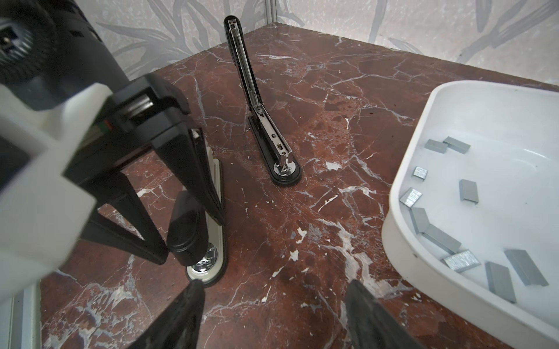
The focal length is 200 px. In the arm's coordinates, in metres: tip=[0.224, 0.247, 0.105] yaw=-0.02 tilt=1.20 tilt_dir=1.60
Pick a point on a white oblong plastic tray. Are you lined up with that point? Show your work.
White oblong plastic tray: at (503, 118)
Where the gripper would land if lowered straight down: (283, 321)
Offset right in the image: about 0.271 m
Offset up in the image: about 0.174 m
Image right, in the arm's axes = (cos(yaw), sin(yaw)) = (cos(-0.02), sin(-0.02)) = (1.000, -0.020)
Image up, in the arm's axes = (-sin(yaw), cos(yaw)) = (0.020, 1.000)
Move = offset right * image right + offset up * image up = 0.271 * (1.000, -0.020) + 0.174 * (0.020, 1.000) = (0.274, 0.169) m
Target = tip + move = (0.224, 0.247) + (0.274, 0.169) = (0.498, 0.416) m
Length of the move = sqrt(0.274^2 + 0.169^2) = 0.322 m
Lined up (within 0.02 m)? 0.322 >= 0.02, so no
